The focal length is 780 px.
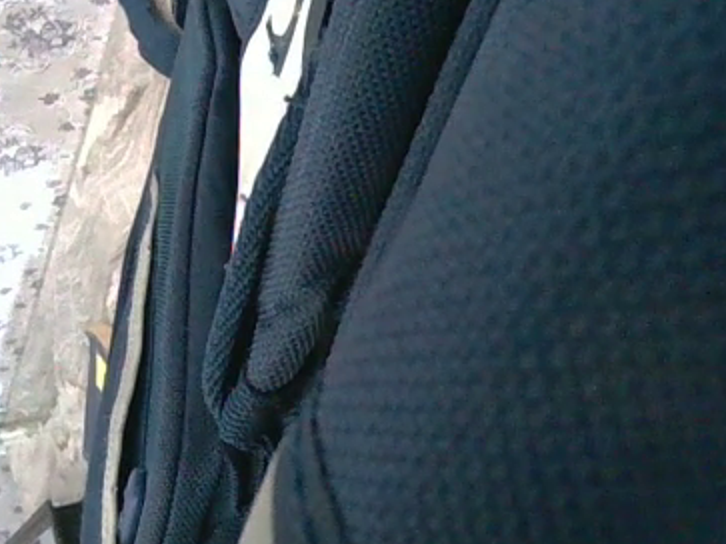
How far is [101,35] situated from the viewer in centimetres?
54.5

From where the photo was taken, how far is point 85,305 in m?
0.60

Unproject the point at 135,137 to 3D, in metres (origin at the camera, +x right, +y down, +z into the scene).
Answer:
(-0.146, -0.086, 0.497)

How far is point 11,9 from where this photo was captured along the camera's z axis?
498mm

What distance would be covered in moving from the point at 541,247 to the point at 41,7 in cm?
54.1

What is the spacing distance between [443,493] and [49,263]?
0.67m

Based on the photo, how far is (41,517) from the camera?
24.16 inches

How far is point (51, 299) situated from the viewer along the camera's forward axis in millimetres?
668

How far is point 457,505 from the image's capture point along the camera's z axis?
4.7 centimetres

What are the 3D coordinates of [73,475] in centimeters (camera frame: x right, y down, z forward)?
(-25.4, 17.8, 66.7)

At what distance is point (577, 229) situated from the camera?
45mm

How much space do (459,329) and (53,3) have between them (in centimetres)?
53.8

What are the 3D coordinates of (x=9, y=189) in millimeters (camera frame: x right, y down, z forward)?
(-287, -67, 621)

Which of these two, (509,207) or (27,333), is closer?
(509,207)

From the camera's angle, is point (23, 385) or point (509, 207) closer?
point (509, 207)

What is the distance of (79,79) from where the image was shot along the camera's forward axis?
0.57 metres

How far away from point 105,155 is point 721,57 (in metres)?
0.54

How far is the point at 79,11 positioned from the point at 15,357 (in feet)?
1.42

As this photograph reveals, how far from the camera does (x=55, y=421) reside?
693 millimetres

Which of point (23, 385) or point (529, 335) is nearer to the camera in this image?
point (529, 335)
